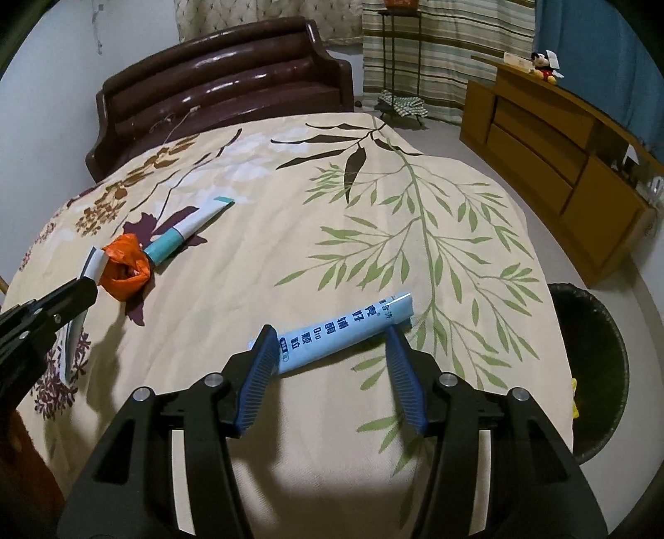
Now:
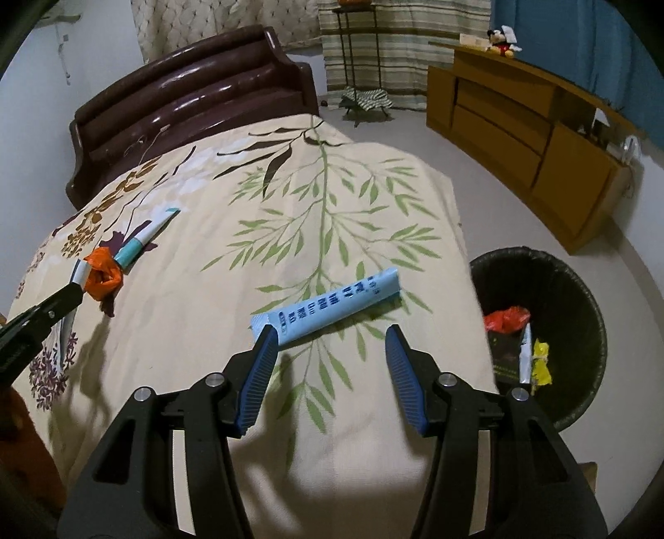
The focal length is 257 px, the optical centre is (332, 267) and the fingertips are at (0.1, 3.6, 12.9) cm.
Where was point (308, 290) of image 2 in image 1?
[423, 327]
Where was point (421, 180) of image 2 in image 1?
[510, 211]
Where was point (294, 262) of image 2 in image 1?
[402, 290]
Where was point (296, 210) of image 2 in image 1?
[392, 225]
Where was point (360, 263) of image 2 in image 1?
[473, 300]
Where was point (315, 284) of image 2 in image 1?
[432, 320]
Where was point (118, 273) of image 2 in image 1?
[147, 266]
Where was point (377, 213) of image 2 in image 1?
[481, 244]
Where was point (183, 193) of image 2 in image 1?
[237, 179]
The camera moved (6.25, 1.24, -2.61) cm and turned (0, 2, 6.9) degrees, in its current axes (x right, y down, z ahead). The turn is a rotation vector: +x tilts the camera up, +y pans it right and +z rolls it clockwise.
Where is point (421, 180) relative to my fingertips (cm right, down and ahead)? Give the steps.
In image 1: (510, 211)
Lens distortion: too large to triangulate
Estimated depth ≈ 21.3 cm
Right of the camera ≈ 8.1 cm
Down from the camera ≈ -8.0 cm
Offset = (right, down, depth) - fingertips = (8.1, -8.0, 21.3) - (0.1, 3.6, 12.9) = (8.0, -11.6, 8.4) cm
Between the fingers? no
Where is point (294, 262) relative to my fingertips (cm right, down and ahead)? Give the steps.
In image 1: (402, 290)
Lens distortion: small
Corrected for the turn = (402, 290) rotated by (0, -2, -6.9) degrees = (395, 282)
Shift in x = 395 - 294 = 101 px
Pixels from centre = 395 - 332 = 63 px
Depth = (focal length * move right - pixels from centre * move ahead) / shift = (257 * 6.25 - 63 * (-2.61)) / 101 = (1606.25 - (-164.43)) / 101 = 1770.68 / 101 = 17.5 cm
Right of the camera = (x - centre x) * depth / focal length = (294 - 332) * 17.5 / 257 = -2.6 cm
Down from the camera = (y - centre y) * depth / focal length = (262 - 267) * 17.5 / 257 = -0.3 cm
Offset = (right, down, depth) - fingertips = (-2.6, -0.3, 17.5) - (0.1, 3.6, 12.9) = (-2.7, -3.9, 4.6) cm
Between the fingers? no
